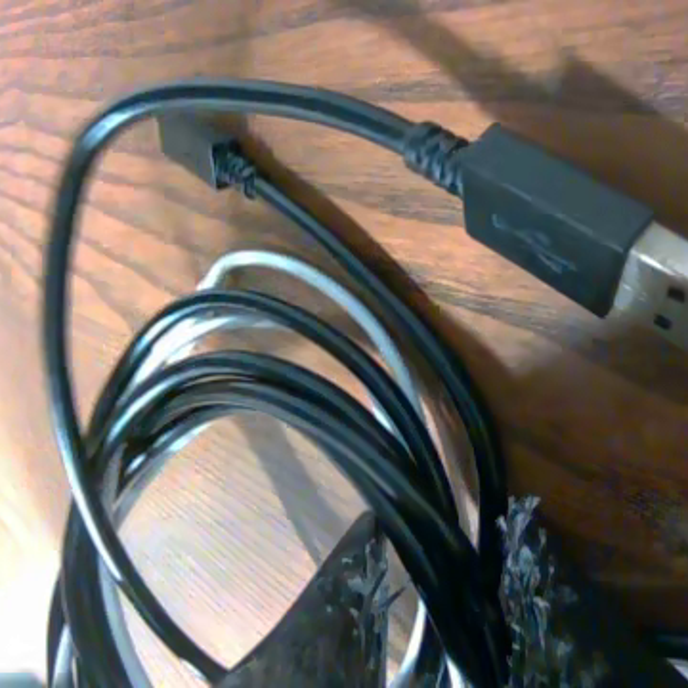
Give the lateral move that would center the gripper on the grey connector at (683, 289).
right by 2.7 centimeters
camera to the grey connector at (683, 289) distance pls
6.6 centimeters
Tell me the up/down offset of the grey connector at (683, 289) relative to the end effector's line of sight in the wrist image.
up by 4.9 centimeters
